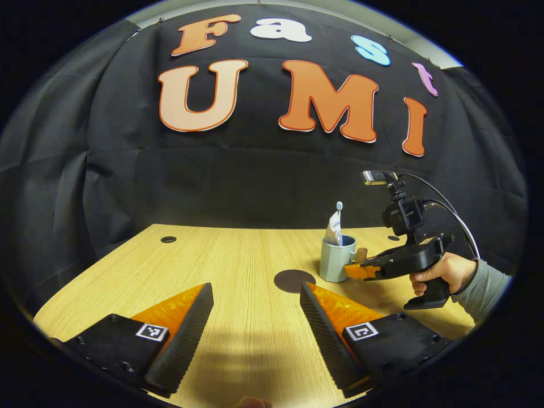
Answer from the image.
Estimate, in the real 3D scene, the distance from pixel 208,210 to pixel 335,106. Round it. About 24 in apart.
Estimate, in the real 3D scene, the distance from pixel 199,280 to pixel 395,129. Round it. About 36 in apart.
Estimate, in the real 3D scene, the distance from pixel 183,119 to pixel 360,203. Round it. About 29 in apart.
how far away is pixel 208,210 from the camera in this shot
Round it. Roughly 25 in.
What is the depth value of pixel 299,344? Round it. About 8 in from the camera.
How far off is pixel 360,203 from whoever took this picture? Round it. It's 27 in away.
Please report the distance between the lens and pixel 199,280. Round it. It's roughly 14 in from the lens.
